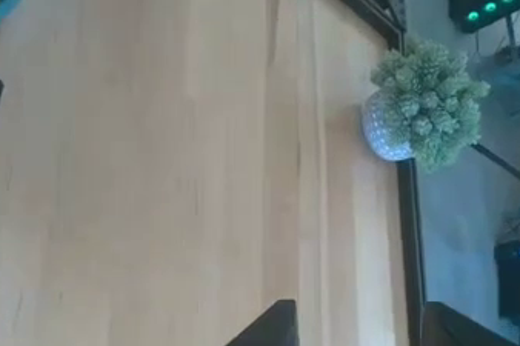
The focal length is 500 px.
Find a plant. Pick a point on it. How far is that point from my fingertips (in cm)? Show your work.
Where the fingertips would meet: at (372, 329), depth ~ 10.9 cm
Plant: at (430, 91), depth ~ 55.4 cm
Forward = object depth - fingertip depth = 55.4 - 10.9 = 44.5 cm
Right of the fingertips ~ 10.7 cm
Down from the fingertips ~ -18.8 cm
Straight-line distance = sqrt(forward**2 + right**2 + down**2) = sqrt(44.5**2 + 10.7**2 + (-18.8)**2) = 49.5 cm
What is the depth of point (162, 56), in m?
0.431
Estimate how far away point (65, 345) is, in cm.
32.4
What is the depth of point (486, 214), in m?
3.149
